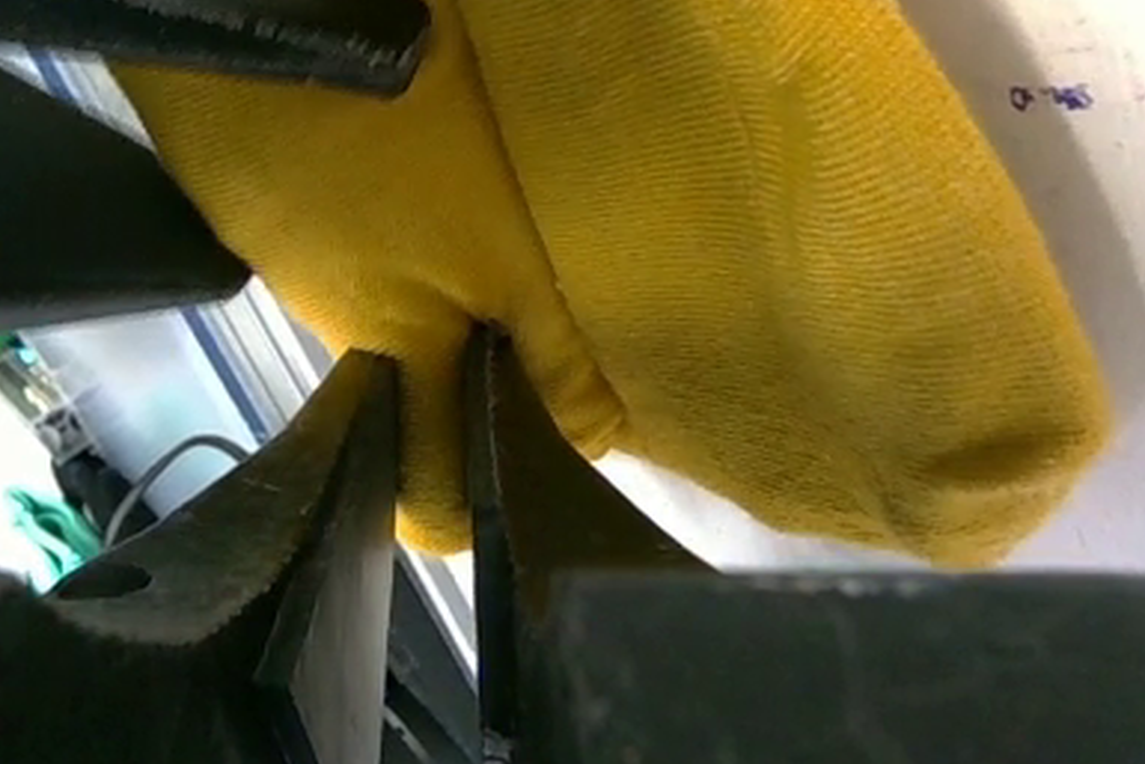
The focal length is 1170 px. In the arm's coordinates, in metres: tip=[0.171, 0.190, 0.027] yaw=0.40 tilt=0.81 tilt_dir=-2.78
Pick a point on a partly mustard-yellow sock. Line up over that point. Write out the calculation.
Partly mustard-yellow sock: pixel (676, 156)
Going straight down, the gripper lands at: (552, 268)
Offset right in the image ≈ 0.021 m
Offset up in the image ≈ 0.043 m
Image right, in the arm's axes = (cos(yaw), sin(yaw)) = (cos(0.40), sin(0.40)) = (0.921, 0.389)
Image up, in the arm's axes = (-sin(yaw), cos(yaw)) = (-0.389, 0.921)
Move = offset right × image right + offset up × image up = 0.021 × (0.921, 0.389) + 0.043 × (-0.389, 0.921) = (0.003, 0.048) m
New position = tip + move = (0.171, 0.190) + (0.003, 0.048) = (0.174, 0.238) m
Length of the move = √(0.003² + 0.048²) = 0.048 m
Lined up already (within 0.02 m)? 0.048 ≥ 0.02, so no
